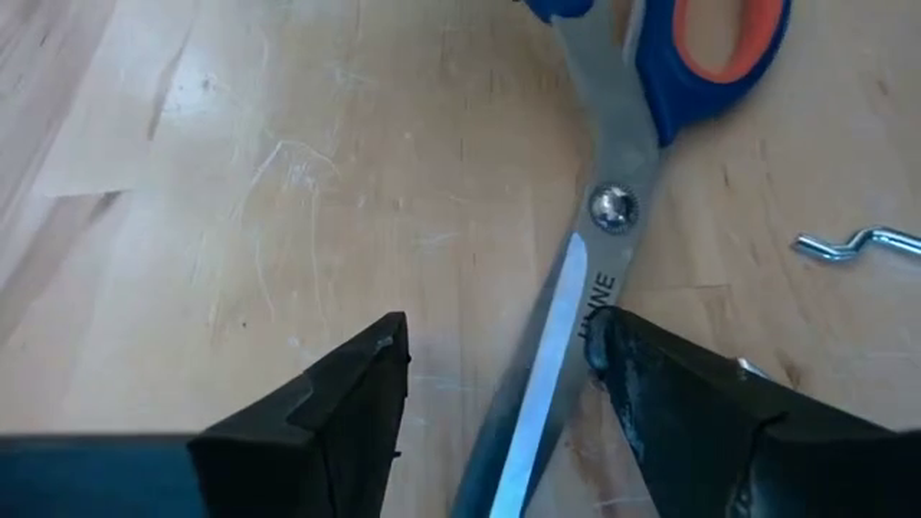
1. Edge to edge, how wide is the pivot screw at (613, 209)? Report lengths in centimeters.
1.1 cm
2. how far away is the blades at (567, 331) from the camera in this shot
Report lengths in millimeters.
99 mm
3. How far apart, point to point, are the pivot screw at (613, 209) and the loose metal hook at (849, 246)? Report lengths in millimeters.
49 mm
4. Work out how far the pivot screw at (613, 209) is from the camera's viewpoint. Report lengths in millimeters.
101 mm
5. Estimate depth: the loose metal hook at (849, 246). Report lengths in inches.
3.8 in
